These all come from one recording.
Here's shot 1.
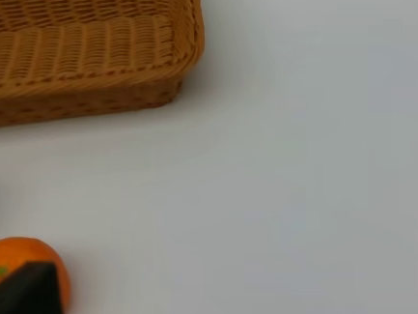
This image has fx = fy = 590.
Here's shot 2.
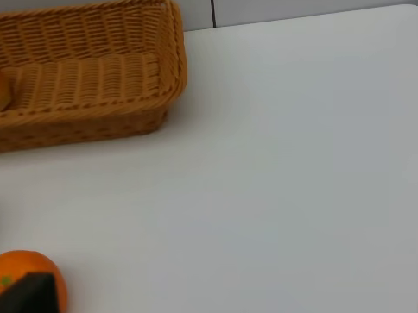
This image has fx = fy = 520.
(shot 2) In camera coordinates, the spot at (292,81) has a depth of 591 mm.
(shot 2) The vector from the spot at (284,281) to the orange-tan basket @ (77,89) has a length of 336 mm.
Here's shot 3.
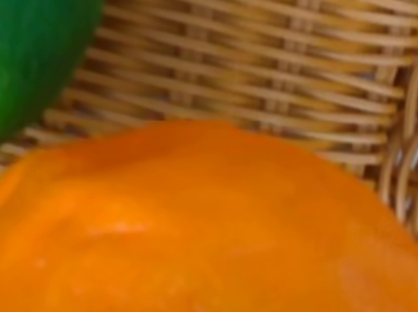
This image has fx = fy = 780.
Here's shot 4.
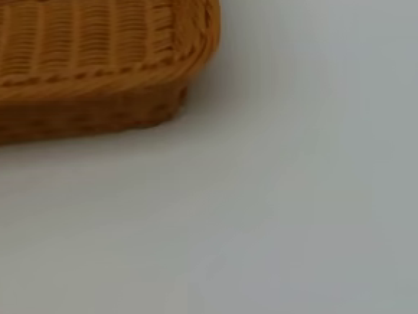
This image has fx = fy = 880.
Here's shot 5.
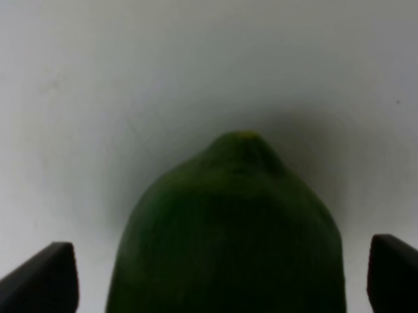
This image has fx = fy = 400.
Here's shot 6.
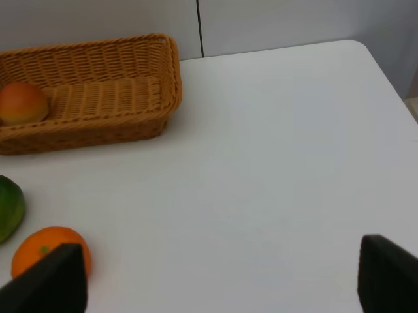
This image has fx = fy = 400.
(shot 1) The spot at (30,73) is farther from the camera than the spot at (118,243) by 147 mm.
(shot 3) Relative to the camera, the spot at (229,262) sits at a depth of 87 mm.
